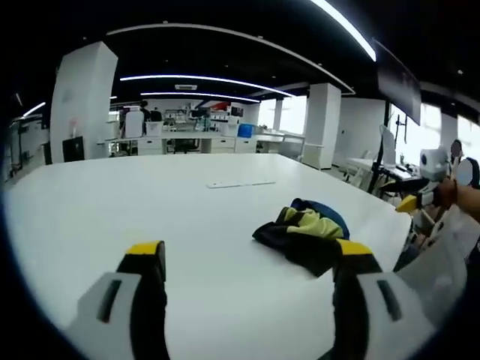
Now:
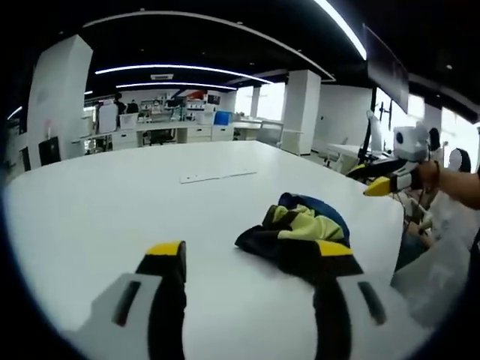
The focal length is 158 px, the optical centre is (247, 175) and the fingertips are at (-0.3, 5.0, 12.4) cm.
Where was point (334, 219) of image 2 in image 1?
[336, 221]
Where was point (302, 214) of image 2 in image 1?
[308, 215]
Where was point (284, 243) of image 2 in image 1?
[293, 236]
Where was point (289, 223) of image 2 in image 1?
[298, 222]
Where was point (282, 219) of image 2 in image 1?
[292, 218]
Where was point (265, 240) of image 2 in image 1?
[277, 233]
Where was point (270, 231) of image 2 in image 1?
[281, 226]
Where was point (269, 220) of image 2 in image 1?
[281, 218]
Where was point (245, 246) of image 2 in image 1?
[261, 237]
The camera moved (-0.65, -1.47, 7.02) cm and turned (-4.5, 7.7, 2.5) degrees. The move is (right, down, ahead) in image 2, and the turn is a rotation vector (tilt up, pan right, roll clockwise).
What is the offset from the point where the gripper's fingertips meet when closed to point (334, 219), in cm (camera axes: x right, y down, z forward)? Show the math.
In image 1: (336, 221)
Lens distortion: too large to triangulate
Estimated depth ≈ 26.6 cm
Right of the camera ≈ 16.9 cm
Down from the camera ≈ 8.5 cm
Offset = (right, down, depth) - fingertips = (16.9, 8.5, 26.6) - (-0.3, 5.0, 12.4) = (17.2, 3.5, 14.2) cm
Between the fingers? no
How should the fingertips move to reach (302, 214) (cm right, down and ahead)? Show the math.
In image 1: (308, 215)
Lens distortion: too large to triangulate
Estimated depth ≈ 25.1 cm
Right of the camera ≈ 9.4 cm
Down from the camera ≈ 6.6 cm
Offset = (right, down, depth) - fingertips = (9.4, 6.6, 25.1) - (-0.3, 5.0, 12.4) = (9.7, 1.6, 12.7) cm
Between the fingers? no
